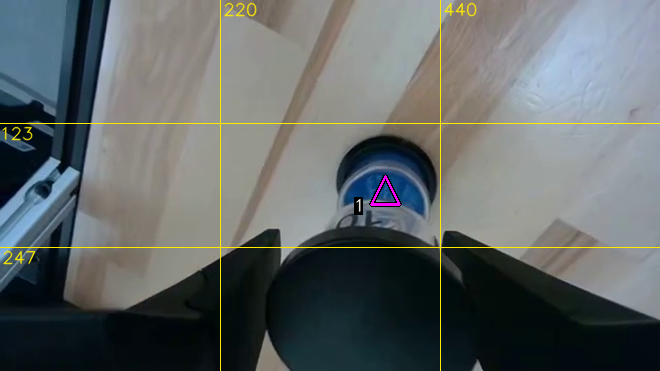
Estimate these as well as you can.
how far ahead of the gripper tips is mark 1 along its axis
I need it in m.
0.021 meters.
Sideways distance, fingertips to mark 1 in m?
Right: 0.010 meters.
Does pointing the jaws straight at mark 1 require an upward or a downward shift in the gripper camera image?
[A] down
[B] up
B
